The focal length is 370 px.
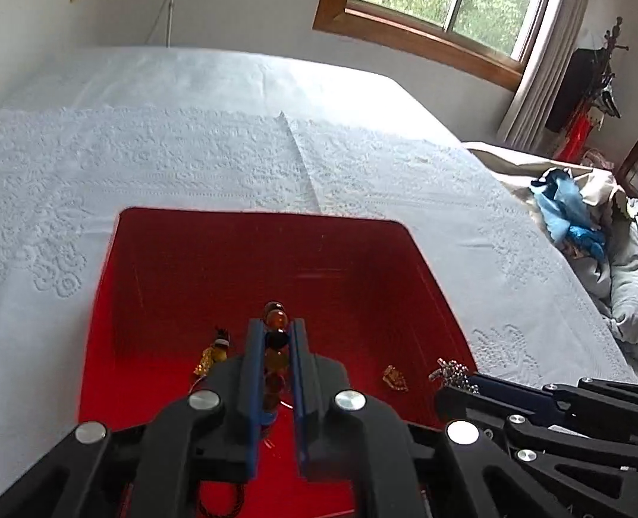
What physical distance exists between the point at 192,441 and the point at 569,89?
292.1cm

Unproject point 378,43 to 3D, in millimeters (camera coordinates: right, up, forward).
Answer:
(337, 1104, 1643)

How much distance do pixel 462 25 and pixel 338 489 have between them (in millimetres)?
2357

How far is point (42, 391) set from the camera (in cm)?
19.4

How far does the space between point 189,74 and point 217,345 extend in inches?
25.46

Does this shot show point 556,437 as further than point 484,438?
Yes

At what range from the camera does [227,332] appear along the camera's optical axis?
27.4cm

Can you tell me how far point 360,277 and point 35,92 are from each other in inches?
27.09

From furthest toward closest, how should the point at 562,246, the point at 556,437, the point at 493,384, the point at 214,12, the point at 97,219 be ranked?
the point at 214,12 → the point at 562,246 → the point at 97,219 → the point at 493,384 → the point at 556,437

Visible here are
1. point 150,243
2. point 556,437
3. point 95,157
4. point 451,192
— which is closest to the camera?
point 556,437

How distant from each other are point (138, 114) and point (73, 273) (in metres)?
0.338

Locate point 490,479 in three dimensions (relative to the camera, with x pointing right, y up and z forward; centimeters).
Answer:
(3.6, -4.5, 5.9)

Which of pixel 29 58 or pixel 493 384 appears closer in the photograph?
pixel 493 384

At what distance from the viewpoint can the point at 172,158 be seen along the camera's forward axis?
0.428m

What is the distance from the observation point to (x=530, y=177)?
1.353 meters

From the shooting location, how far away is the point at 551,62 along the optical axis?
69.62 inches

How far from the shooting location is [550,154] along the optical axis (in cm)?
230.0

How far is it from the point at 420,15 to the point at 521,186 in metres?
1.147

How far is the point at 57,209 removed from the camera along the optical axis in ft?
1.033

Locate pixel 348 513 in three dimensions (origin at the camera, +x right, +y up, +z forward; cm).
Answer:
(1.9, -12.8, 15.2)

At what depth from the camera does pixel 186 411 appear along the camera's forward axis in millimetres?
71

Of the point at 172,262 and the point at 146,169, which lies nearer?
the point at 172,262

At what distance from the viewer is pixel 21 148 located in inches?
14.57
